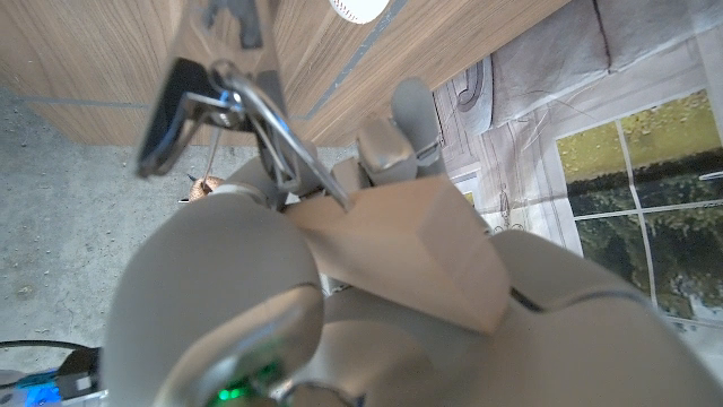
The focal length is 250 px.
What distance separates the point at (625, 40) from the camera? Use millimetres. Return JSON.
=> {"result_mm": 351}
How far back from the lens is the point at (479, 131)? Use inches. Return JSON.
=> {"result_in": 22.0}
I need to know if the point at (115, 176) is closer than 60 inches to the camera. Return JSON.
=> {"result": true}
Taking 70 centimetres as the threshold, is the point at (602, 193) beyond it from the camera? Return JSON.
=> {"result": false}
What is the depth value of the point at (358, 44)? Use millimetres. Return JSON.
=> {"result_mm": 406}
